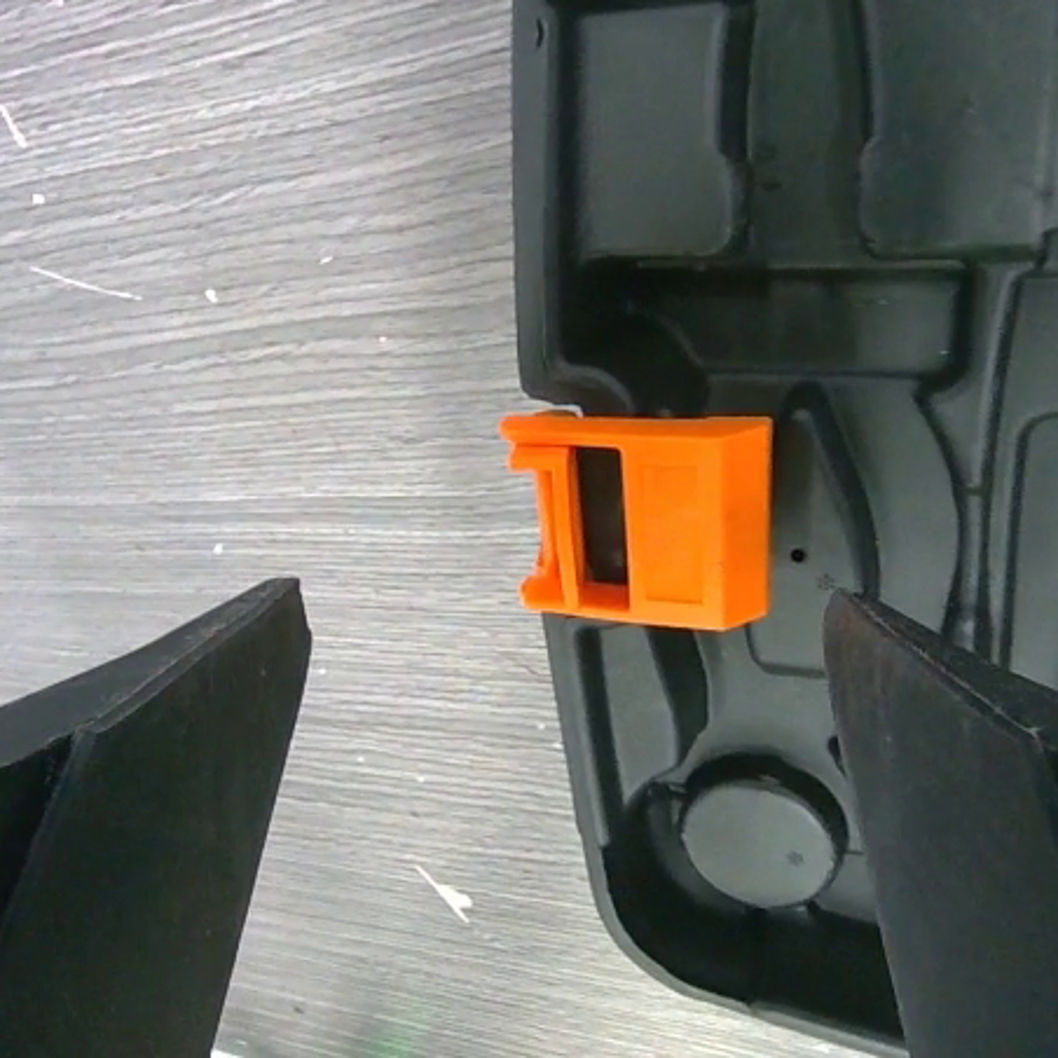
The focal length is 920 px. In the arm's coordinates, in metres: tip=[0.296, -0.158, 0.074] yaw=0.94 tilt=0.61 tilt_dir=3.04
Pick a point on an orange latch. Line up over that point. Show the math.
Orange latch: pixel (647, 520)
Where the gripper would land: (600, 557)
Gap right in the image ≈ 0.010 m
Gap up in the image ≈ 0.011 m
Image right, in the arm's axes = (cos(yaw), sin(yaw)) = (cos(0.94), sin(0.94)) = (0.590, 0.808)
Image up, in the arm's axes = (-sin(yaw), cos(yaw)) = (-0.808, 0.590)
Move = gap right * image right + gap up * image up = 0.010 * (0.590, 0.808) + 0.011 * (-0.808, 0.590) = (-0.003, 0.015) m
New position = tip + move = (0.296, -0.158) + (-0.003, 0.015) = (0.293, -0.143) m
Length of the move = sqrt((-0.003)^2 + 0.015^2) = 0.015 m
Lined up to begin with (within 0.02 m)? 0.015 < 0.02, so yes
